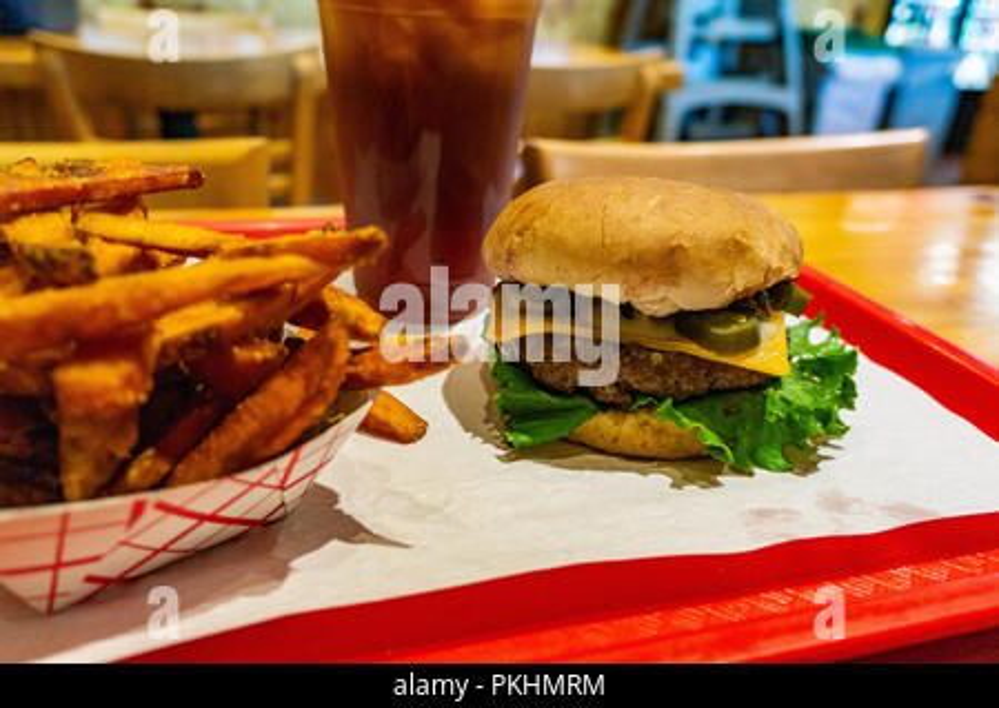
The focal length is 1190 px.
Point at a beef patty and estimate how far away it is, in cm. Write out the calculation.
Position in the image: (642, 376)
Edges: (505, 356), (769, 380)
Size in pixels = √((769 - 505)² + (380 - 356)²) = 265 px
Actual size ≈ 9.3 cm
Distance from the camera = focal length × actual size / size in pixels = 1190 × 9.3 / 265 = 41.8 cm
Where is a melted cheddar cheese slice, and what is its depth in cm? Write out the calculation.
Position in the image: (651, 338)
Edges: (493, 320), (786, 351)
Size in pixels = √((786 - 493)² + (351 - 320)²) = 295 px
Actual size ≈ 10.3 cm
Distance from the camera = focal length × actual size / size in pixels = 1190 × 10.3 / 295 = 41.5 cm
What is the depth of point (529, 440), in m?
0.41
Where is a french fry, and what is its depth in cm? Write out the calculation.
Position in the image: (267, 409)
Edges: (169, 484), (345, 336)
Size in pixels = √((345 - 169)² + (484 - 336)²) = 230 px
Actual size ≈ 6.1 cm
Distance from the camera = focal length × actual size / size in pixels = 1190 × 6.1 / 230 = 31.6 cm
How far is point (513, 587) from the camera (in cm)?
34.7
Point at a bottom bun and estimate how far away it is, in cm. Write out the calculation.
Position in the image: (638, 436)
Edges: (576, 429), (702, 444)
Size in pixels = √((702 - 576)² + (444 - 429)²) = 127 px
Actual size ≈ 4.5 cm
Distance from the camera = focal length × actual size / size in pixels = 1190 × 4.5 / 127 = 42.2 cm
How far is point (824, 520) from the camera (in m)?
0.38
